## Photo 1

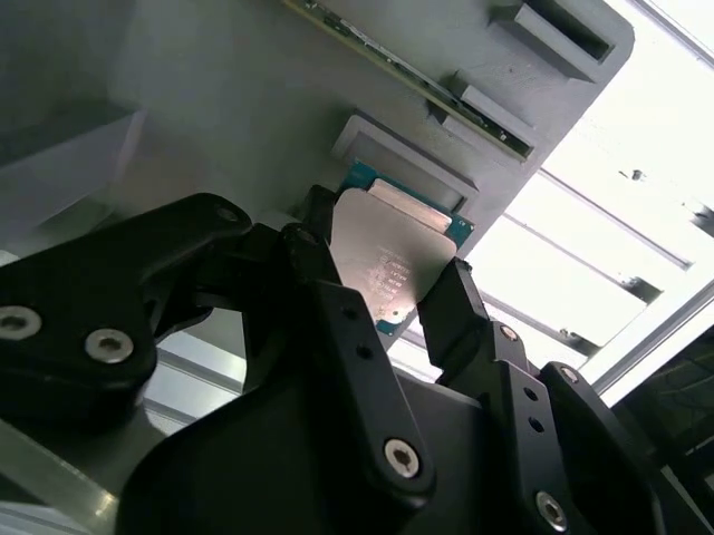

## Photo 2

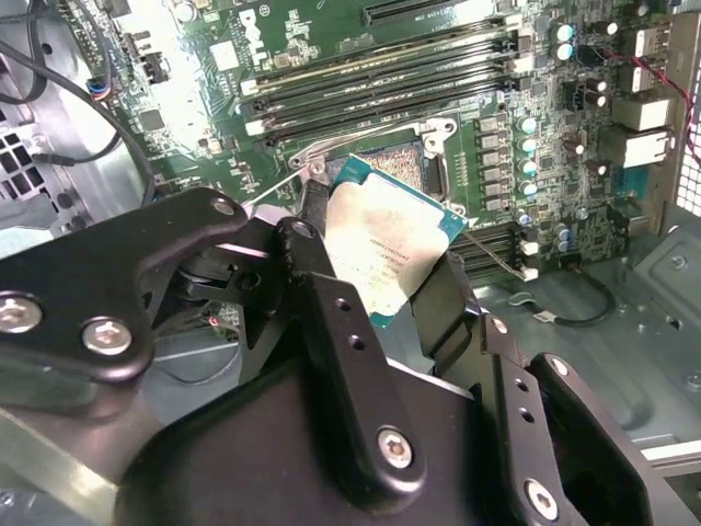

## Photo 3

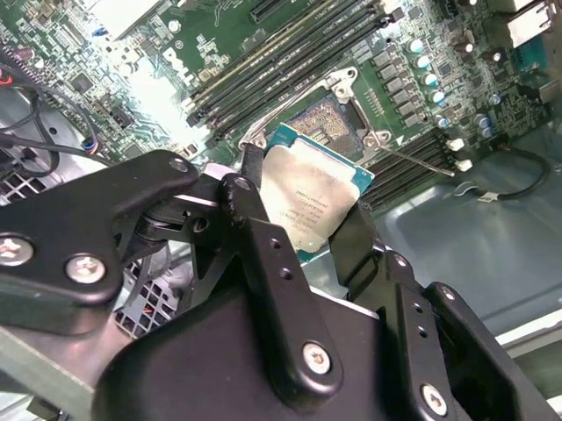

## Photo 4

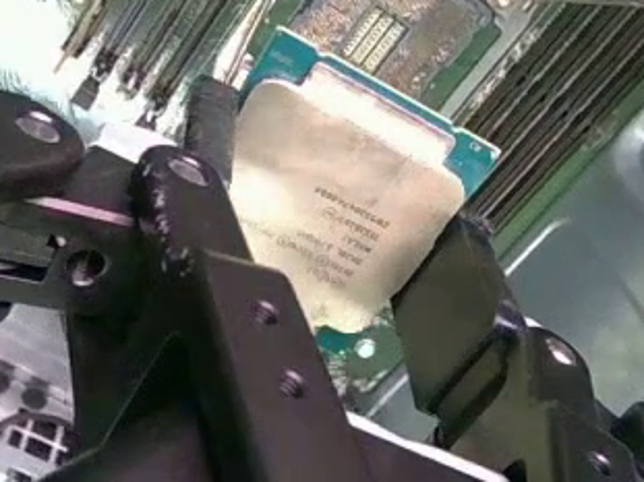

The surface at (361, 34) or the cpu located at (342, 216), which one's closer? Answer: the cpu located at (342, 216)
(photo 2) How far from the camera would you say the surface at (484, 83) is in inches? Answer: 9.7 inches
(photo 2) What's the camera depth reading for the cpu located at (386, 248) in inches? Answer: 5.7 inches
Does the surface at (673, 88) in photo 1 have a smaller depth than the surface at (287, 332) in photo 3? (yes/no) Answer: no
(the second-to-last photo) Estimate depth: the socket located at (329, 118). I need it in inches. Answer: 10.3 inches
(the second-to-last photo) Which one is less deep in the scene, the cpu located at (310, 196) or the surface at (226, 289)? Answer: the surface at (226, 289)
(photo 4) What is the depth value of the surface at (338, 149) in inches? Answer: 5.4 inches
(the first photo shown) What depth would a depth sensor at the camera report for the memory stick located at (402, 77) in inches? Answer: 5.6 inches
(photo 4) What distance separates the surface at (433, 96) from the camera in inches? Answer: 10.9 inches
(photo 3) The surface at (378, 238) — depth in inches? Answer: 5.1 inches
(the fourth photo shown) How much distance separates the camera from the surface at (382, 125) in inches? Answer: 5.4 inches
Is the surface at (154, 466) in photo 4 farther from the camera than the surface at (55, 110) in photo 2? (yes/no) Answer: no
